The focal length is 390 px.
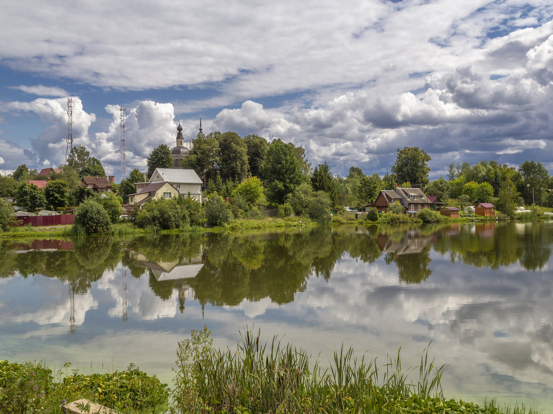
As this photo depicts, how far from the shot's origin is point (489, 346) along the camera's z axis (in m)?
8.86

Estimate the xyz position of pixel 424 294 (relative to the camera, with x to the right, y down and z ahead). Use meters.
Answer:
(5.28, 3.14, 13.72)

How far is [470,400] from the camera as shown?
252 inches

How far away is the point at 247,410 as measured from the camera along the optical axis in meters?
5.06

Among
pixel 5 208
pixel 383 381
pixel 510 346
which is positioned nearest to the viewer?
pixel 383 381

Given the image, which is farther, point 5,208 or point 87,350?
point 5,208

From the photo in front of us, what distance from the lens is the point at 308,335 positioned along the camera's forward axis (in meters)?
9.62

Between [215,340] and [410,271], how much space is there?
467 inches

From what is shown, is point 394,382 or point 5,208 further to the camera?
point 5,208

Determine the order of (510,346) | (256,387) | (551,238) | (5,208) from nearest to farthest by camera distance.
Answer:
(256,387), (510,346), (551,238), (5,208)

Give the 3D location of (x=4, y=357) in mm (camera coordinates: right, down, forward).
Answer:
(-5898, 3284, 8604)

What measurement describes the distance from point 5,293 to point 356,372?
568 inches

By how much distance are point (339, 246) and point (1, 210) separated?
107 ft

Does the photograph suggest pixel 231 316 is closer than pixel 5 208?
Yes

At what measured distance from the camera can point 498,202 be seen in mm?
72617

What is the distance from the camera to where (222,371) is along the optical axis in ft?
18.8

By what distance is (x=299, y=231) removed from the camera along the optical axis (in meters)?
45.2

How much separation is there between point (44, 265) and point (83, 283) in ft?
19.6

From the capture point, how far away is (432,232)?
1676 inches

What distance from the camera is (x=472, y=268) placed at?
1891 cm

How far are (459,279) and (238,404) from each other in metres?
13.8

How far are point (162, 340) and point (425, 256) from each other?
18.1 metres

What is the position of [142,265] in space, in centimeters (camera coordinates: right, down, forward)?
(-722, 317, 2109)
